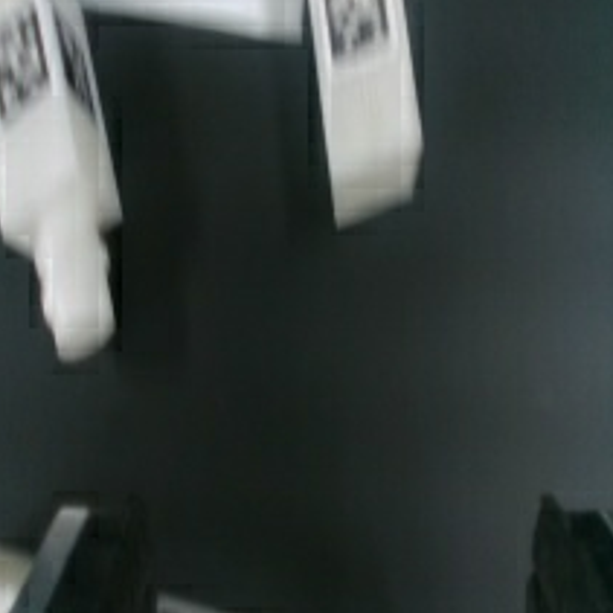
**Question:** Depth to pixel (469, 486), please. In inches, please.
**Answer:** 6.4in.

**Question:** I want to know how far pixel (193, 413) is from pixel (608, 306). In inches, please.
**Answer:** 6.0in.

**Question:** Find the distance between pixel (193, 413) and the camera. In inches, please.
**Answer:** 6.9in.

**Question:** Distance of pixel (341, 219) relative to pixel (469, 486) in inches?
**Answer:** 2.8in.

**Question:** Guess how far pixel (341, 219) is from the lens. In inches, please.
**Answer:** 6.8in.

